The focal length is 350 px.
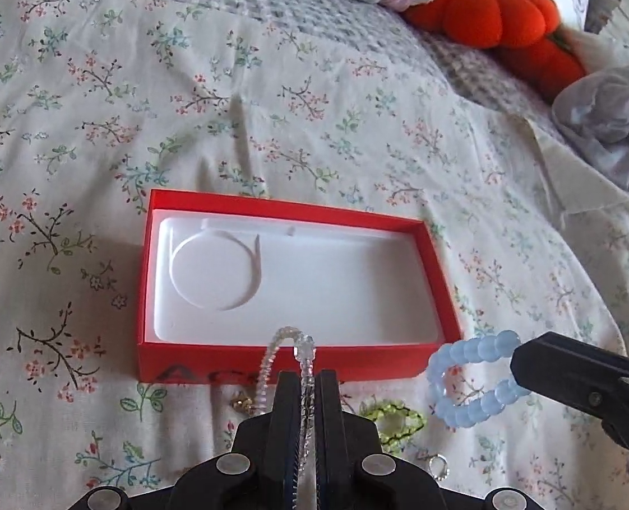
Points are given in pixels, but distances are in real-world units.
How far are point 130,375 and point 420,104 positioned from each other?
45.3cm

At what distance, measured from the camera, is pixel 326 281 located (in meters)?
0.247

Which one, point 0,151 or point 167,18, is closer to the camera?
point 0,151

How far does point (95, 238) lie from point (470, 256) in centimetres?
32.2

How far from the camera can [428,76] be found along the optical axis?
1.733 feet

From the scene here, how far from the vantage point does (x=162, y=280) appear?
0.208m

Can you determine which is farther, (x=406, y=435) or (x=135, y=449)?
(x=406, y=435)

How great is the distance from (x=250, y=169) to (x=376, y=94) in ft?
0.749

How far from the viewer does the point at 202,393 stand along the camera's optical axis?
0.220 m

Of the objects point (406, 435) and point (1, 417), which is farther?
point (406, 435)

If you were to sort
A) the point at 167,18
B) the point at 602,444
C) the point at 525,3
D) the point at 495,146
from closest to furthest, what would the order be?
the point at 602,444 < the point at 167,18 < the point at 495,146 < the point at 525,3

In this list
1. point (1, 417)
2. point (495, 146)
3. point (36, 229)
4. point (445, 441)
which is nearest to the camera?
point (1, 417)

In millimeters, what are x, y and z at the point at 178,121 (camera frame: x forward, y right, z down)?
(353, -126, -125)

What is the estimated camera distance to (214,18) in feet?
1.290

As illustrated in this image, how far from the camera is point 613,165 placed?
572 mm

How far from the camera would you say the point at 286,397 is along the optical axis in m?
0.102

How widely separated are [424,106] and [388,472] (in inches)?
19.52

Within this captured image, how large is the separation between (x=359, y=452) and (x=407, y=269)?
0.196m

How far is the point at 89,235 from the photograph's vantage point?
238 millimetres

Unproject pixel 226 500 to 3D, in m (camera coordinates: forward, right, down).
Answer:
(0.069, -0.017, 0.048)

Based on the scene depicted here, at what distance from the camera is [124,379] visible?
0.669 feet

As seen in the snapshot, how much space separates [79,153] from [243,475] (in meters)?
0.292

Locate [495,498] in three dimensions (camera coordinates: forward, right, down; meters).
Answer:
(0.065, 0.036, 0.048)
